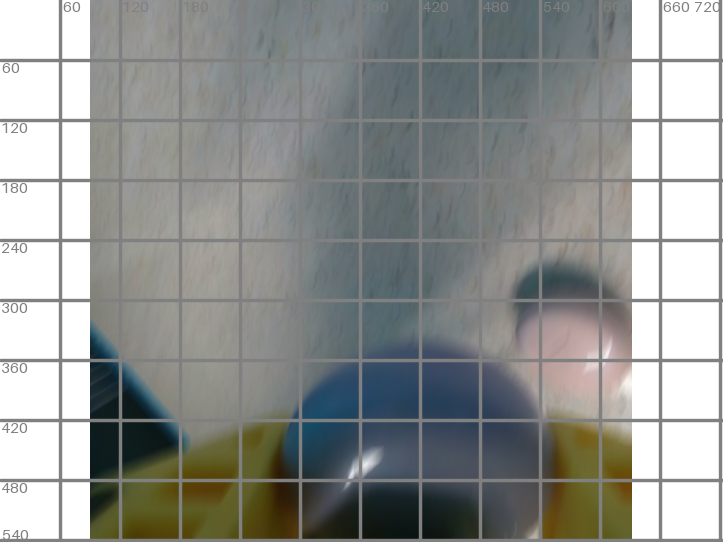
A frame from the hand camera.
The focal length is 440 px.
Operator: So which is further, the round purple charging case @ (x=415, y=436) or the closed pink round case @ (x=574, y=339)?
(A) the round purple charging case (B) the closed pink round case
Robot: B
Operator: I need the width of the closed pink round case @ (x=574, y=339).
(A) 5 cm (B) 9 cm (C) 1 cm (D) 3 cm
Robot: A
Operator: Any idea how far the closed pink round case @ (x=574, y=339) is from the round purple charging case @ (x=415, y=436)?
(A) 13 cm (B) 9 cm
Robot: A
